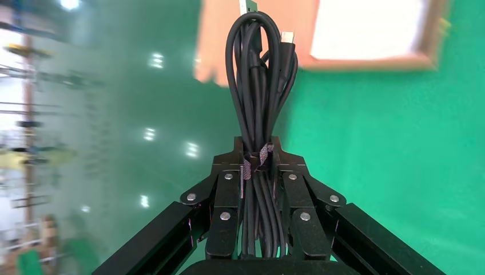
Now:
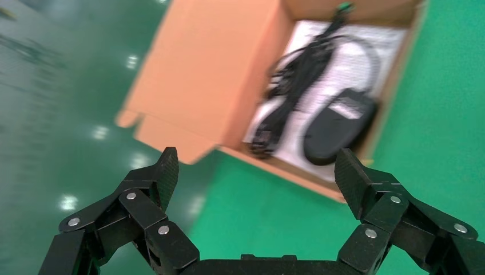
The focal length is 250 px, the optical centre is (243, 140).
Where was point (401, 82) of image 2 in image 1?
out of view
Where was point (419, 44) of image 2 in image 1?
out of view
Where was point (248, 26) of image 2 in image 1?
out of view
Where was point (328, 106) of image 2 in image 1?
out of view
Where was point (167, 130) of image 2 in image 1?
hidden
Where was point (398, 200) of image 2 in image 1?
on the gripper
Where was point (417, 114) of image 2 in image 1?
out of view
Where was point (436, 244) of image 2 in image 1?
on the gripper
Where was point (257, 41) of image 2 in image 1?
out of view
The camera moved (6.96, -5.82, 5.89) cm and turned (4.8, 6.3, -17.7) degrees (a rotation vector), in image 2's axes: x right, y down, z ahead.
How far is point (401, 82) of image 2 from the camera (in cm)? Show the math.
Match in image 1: out of view, so can't triangulate
Estimated depth ≈ 28.3 cm
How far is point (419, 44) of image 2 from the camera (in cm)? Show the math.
Match in image 1: out of view, so can't triangulate
Estimated depth ≈ 28.1 cm
